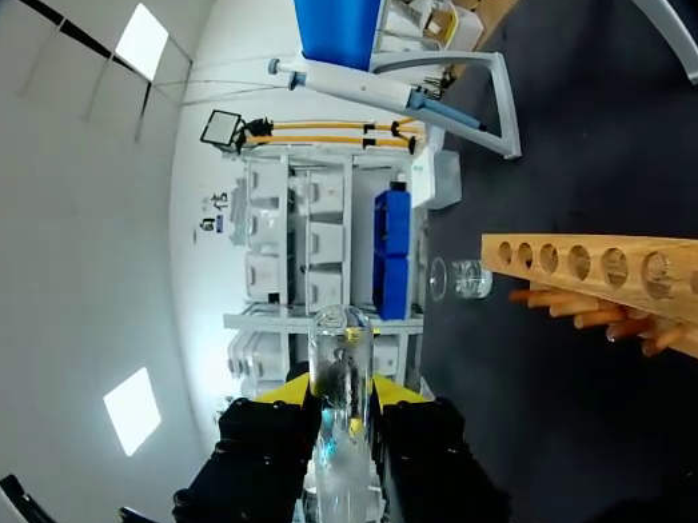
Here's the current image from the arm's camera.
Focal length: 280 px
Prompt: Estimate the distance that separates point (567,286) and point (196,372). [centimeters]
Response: 308.8 centimeters.

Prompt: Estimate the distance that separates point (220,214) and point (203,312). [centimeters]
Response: 94.5 centimeters.

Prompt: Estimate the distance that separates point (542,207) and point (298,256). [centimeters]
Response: 205.7 centimeters.

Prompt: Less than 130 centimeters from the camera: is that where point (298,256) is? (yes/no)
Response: No.

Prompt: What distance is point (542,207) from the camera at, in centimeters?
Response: 26.2 centimeters.

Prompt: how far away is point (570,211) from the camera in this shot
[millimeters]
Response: 214 millimeters.

